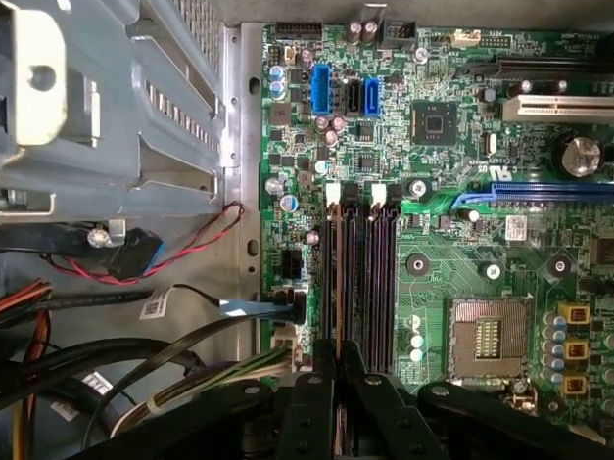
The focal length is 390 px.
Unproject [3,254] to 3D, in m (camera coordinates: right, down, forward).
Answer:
(-0.163, 0.013, 0.205)

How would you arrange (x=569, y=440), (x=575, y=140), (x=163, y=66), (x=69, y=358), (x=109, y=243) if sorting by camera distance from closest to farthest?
(x=569, y=440), (x=163, y=66), (x=109, y=243), (x=69, y=358), (x=575, y=140)

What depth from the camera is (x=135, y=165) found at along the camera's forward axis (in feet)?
0.286

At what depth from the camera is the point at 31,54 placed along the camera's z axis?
5.0 cm

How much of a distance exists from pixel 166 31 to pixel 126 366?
0.171 m

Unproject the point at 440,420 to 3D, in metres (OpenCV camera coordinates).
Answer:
(0.035, 0.050, 0.101)

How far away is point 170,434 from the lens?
84 millimetres

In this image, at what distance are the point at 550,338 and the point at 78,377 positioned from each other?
0.239 m

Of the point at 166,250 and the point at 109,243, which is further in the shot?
the point at 166,250

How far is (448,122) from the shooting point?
0.194m

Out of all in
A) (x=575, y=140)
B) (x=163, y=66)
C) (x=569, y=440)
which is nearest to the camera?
(x=569, y=440)

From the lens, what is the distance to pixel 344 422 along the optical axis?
129 millimetres

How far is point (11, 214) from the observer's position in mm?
63

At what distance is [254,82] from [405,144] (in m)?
0.084

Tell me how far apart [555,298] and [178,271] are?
200mm

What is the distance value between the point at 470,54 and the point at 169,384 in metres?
0.234

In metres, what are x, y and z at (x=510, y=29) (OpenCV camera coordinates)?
(0.103, -0.101, 0.194)

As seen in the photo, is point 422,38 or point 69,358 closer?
point 69,358

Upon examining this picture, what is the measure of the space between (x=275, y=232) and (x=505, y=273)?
0.121m

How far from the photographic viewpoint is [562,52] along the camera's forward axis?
19.5 cm

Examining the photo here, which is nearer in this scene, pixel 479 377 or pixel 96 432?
pixel 96 432

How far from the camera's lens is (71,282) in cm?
20.4

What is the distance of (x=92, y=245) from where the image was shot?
134 millimetres
